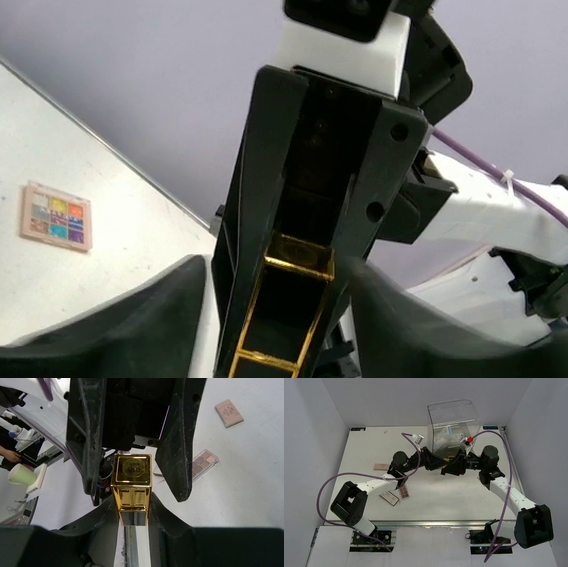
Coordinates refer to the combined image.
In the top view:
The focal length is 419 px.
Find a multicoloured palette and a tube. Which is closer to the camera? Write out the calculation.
Multicoloured palette: pixel (58, 215), depth ≈ 46.1 cm
Tube: pixel (276, 331), depth ≈ 15.3 cm
Depths: 15.3 < 46.1
Answer: tube
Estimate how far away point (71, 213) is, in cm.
47.9
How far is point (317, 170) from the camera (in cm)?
17.4
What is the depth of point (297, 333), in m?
0.15
